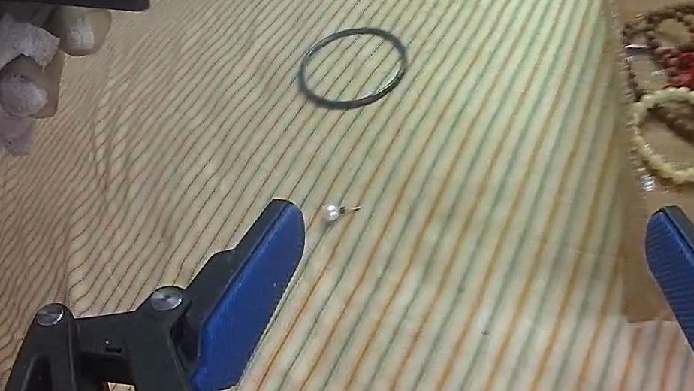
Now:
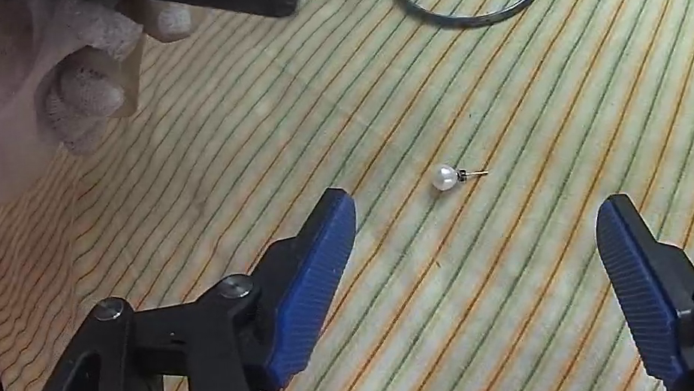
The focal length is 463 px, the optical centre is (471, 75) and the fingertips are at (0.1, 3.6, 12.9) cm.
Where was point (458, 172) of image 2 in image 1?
[340, 208]
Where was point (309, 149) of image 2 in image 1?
[243, 197]
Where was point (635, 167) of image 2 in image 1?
[461, 200]
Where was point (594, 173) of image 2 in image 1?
[432, 205]
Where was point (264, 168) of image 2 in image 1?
[214, 213]
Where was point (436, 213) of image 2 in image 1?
[326, 236]
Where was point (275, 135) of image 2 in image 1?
[219, 189]
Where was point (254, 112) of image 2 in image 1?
[205, 172]
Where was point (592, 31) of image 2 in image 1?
[436, 105]
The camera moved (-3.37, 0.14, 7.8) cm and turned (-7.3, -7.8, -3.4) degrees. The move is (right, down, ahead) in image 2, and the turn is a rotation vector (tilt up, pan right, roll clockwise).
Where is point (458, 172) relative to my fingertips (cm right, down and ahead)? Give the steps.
Same point in image 1: (340, 208)
Lens distortion: too large to triangulate
Depth ≈ 15.7 cm
Right of the camera = (x − centre x) × depth ÷ focal length = (458 − 471) × 15.7 ÷ 463 = -0.4 cm
Down from the camera = (y − centre y) × depth ÷ focal length = (172 − 75) × 15.7 ÷ 463 = 3.3 cm
From the fingertips = (right, down, depth) − fingertips = (-0.4, 3.3, 15.7) − (0.1, 3.6, 12.9) = (-0.5, -0.3, 2.8) cm
Between the fingers? no
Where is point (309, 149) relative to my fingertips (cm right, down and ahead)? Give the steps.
Same point in image 1: (243, 197)
Lens distortion: too large to triangulate
Depth ≈ 17.1 cm
Right of the camera ≈ -6.3 cm
Down from the camera ≈ 2.9 cm
From the fingertips = (right, down, depth) − fingertips = (-6.3, 2.9, 17.1) − (0.1, 3.6, 12.9) = (-6.4, -0.7, 4.2) cm
Between the fingers? no
